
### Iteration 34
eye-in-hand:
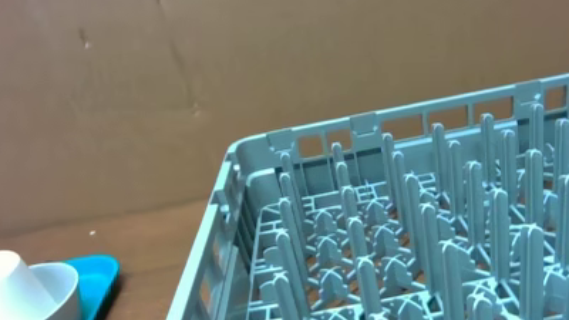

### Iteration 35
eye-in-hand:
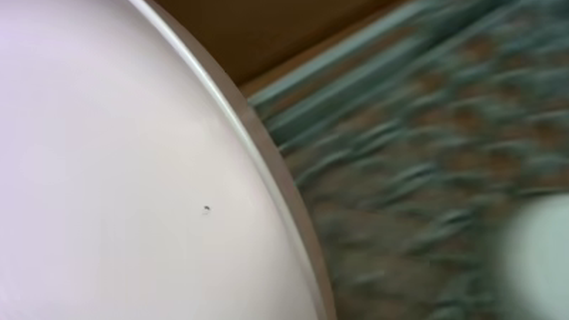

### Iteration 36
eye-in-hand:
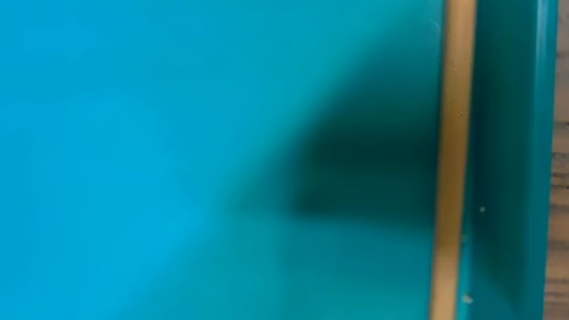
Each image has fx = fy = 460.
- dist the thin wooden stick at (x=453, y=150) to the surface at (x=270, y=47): 6cm
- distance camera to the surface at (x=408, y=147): 12cm
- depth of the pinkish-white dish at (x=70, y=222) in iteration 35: 13cm
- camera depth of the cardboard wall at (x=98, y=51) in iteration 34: 58cm
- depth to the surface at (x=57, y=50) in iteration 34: 58cm
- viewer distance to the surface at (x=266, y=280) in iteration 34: 43cm
